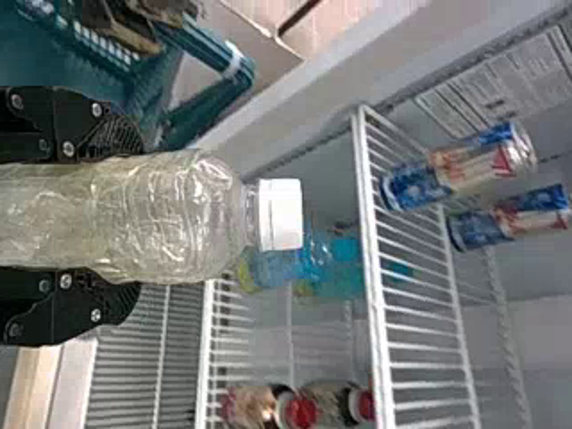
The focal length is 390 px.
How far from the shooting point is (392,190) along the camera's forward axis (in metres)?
0.399

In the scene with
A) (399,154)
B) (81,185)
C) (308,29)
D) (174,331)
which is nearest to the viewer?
(81,185)

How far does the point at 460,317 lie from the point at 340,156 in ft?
0.836

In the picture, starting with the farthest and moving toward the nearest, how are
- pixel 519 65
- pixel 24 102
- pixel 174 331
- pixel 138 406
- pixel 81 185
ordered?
pixel 174 331
pixel 138 406
pixel 519 65
pixel 81 185
pixel 24 102

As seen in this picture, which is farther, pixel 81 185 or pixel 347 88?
pixel 347 88

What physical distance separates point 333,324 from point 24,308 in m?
0.694

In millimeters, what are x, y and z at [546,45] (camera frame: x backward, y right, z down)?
(-374, 244, -159)

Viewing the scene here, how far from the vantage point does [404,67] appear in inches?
15.57

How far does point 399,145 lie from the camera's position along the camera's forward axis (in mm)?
490

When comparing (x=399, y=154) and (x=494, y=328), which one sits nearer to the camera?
(x=399, y=154)

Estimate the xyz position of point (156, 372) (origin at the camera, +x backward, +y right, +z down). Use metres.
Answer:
(-0.991, -0.338, 0.412)

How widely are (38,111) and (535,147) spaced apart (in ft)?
1.982

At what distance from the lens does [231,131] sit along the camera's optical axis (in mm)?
515

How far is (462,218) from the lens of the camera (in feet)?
1.614

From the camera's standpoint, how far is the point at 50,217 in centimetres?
14.2

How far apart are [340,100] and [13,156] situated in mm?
375

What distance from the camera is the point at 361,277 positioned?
1.839 feet

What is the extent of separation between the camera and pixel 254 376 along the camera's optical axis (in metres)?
0.627

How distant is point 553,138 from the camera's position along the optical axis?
0.526m

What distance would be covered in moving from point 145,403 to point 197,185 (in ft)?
3.267

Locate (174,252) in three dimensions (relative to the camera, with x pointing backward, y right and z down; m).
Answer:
(-0.146, -0.043, 0.015)

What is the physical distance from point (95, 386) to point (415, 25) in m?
0.965

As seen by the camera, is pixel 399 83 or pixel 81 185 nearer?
pixel 81 185
